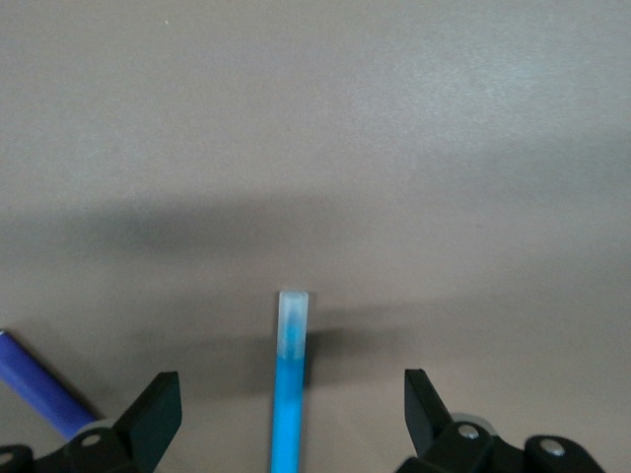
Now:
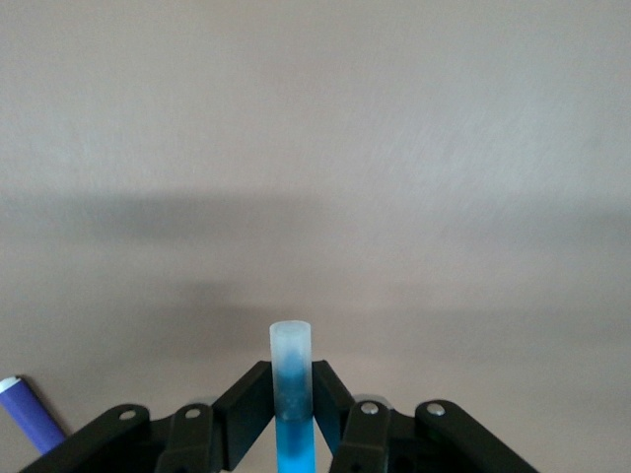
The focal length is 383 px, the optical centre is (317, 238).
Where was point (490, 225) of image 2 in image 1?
[584, 24]
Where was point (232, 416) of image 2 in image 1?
on the gripper
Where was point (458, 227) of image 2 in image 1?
[538, 35]
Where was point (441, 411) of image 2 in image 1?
on the gripper
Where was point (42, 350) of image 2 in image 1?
[22, 292]
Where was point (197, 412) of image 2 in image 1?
on the gripper
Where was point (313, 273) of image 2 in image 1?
[347, 134]
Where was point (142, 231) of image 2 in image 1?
[115, 112]
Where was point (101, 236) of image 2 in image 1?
[64, 130]
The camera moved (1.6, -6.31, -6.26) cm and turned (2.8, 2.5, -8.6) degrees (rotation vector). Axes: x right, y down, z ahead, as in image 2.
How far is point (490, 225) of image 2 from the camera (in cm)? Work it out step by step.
Match in image 1: (584, 24)
Lens distortion: small
Corrected for the turn = (584, 24) rotated by (-2.8, -2.5, 8.6) degrees = (580, 92)
Disparity in y = 92 - 225 = -133 px
Pixels from centre = 92 - 238 = -146 px
Depth = (focal length * move down - pixels from centre * move ahead) / disparity = (383 * (-6.31) - (-146) * (-6.26)) / (-133) = (-2416.73 - 913.96) / (-133) = -3330.69 / (-133) = 25.0 cm
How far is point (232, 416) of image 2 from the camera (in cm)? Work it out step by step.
Match in image 1: it moves with the camera, so can't triangulate
Estimated depth ~ 11.3 cm
